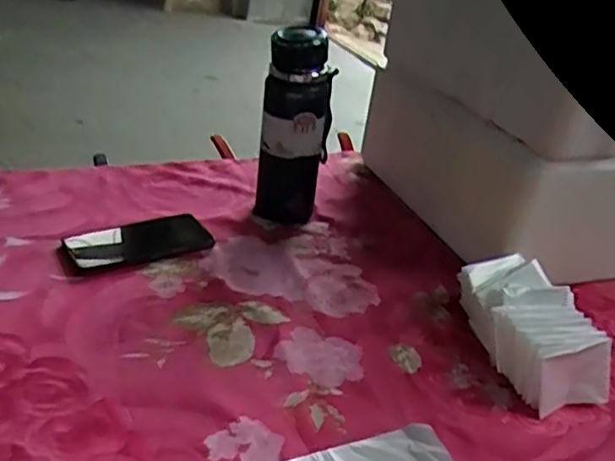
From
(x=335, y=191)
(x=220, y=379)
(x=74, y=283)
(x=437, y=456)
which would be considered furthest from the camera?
(x=335, y=191)

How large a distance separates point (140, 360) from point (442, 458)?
279 millimetres

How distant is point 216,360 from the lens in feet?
1.999

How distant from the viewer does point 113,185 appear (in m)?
0.819

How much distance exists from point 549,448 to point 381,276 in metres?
0.264

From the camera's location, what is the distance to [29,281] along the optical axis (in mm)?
667

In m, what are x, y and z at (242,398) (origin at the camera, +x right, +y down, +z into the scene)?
(-0.058, 0.148, 0.569)

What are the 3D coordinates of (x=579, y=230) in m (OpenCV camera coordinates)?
(0.318, 0.000, 0.756)

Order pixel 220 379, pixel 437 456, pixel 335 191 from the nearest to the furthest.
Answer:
pixel 437 456, pixel 220 379, pixel 335 191

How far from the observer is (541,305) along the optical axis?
0.650m

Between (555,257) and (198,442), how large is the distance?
1.562 ft

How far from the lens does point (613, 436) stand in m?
0.590

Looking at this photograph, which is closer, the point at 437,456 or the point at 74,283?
the point at 437,456

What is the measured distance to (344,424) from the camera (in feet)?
1.835

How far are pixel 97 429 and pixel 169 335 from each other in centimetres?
12.2

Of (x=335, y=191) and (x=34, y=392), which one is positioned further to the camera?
(x=335, y=191)

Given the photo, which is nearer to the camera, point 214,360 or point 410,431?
point 410,431

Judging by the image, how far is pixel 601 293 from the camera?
782mm

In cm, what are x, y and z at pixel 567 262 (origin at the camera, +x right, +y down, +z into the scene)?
(31.3, 3.8, 77.8)

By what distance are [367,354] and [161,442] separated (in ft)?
0.709

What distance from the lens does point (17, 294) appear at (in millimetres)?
639

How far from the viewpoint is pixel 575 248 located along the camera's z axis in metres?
0.772

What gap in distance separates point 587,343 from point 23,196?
25.19 inches
